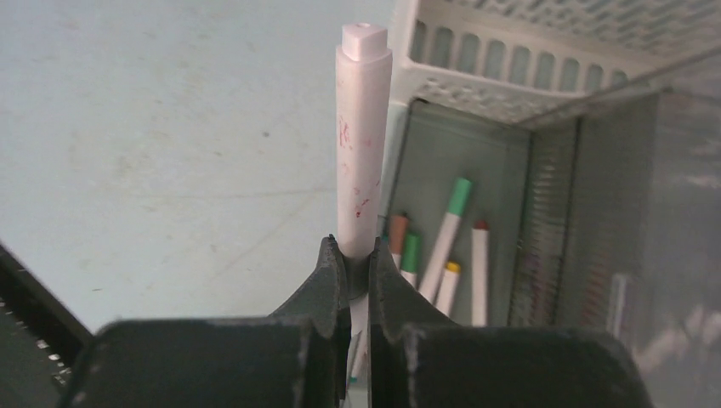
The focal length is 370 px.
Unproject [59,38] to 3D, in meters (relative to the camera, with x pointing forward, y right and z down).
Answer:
(0.276, -0.231, -0.126)

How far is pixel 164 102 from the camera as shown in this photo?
286 mm

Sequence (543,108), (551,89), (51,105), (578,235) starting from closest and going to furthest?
(578,235)
(543,108)
(51,105)
(551,89)

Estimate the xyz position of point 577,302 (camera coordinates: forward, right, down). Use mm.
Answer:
(194, 114, 52)

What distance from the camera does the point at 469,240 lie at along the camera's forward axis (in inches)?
12.56

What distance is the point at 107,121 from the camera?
0.926 ft

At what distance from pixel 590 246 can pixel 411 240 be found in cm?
13.4

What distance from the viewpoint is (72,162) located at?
0.920 ft

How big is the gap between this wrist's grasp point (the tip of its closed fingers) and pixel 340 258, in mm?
32

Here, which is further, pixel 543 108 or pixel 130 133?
pixel 130 133

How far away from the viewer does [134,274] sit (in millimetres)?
289

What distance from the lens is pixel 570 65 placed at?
0.321 meters

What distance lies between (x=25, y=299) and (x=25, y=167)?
4.02 inches

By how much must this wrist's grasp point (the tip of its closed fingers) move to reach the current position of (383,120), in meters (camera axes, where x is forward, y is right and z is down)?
(-0.058, 0.006, -0.038)

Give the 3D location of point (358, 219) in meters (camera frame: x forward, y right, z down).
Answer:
(0.110, -0.002, 0.005)

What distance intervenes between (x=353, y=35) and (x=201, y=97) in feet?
0.830

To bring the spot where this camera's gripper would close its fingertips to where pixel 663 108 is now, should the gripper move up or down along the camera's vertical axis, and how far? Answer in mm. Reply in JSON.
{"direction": "up", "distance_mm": 59}

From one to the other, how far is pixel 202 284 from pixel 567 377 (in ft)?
1.008

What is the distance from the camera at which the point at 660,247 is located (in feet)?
0.548

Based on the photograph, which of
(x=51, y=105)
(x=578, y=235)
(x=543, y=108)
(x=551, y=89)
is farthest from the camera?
(x=551, y=89)

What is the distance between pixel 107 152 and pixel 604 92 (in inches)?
13.37

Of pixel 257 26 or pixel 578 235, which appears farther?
pixel 257 26

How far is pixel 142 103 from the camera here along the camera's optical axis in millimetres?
285

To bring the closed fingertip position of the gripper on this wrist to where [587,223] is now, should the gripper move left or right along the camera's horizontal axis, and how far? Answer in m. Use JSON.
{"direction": "right", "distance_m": 0.122}

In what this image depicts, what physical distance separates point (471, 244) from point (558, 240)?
0.104 m

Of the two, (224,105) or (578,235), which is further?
(224,105)

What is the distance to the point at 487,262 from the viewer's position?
0.305m
